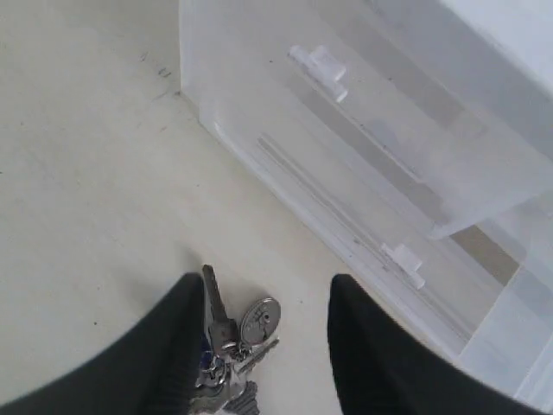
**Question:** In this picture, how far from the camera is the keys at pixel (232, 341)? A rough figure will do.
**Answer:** About 0.29 m.

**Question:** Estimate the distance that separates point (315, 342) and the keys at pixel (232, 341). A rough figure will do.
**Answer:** About 0.06 m.

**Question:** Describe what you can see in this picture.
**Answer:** Two dark gripper fingers reach over a pale surface where a bunch of keys lies near a translucent white plastic container or drawer unit.

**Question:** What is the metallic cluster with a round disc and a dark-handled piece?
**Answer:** A bunch of keys

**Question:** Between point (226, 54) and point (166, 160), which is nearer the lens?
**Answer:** Point (226, 54).

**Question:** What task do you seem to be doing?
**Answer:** You seem to be about to pick up the keys lying next to the translucent plastic container.

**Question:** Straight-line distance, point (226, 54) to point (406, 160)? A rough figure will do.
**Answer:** About 0.11 m.

